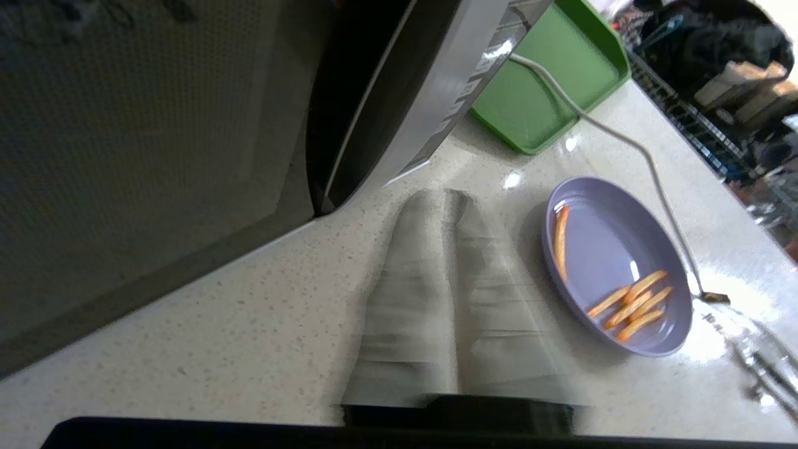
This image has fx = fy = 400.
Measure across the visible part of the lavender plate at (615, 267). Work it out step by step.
Physical size ≈ 19.7 cm
Opposite edges: (557, 186), (675, 351)
Size in pixels = sqrt((675 - 557)^2 + (351 - 186)^2) = 203 px
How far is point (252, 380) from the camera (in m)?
0.220
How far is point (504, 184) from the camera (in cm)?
40.3
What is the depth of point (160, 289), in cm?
21.9
